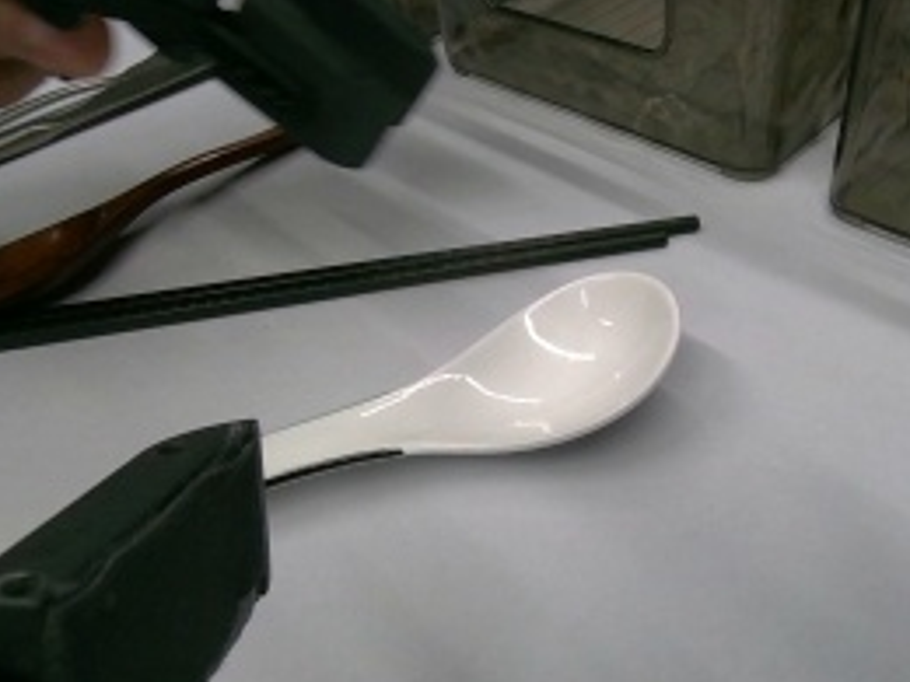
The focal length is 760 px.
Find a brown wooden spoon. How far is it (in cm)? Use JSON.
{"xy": [40, 264], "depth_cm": 23.0}
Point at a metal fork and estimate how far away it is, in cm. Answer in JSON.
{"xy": [82, 103], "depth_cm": 31.6}
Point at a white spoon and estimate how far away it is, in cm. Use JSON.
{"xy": [568, 365], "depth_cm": 17.0}
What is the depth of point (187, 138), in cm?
29.4
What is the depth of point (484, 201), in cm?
24.0
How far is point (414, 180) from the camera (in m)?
0.254
